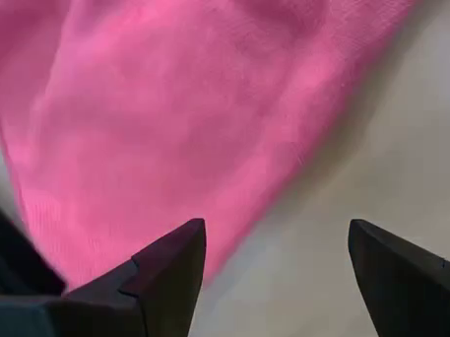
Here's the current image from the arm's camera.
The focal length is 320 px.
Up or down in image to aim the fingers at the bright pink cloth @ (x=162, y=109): Up.
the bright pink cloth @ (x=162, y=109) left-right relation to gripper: Left.
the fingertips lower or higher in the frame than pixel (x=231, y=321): Higher.
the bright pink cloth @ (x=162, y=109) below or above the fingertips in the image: Above.
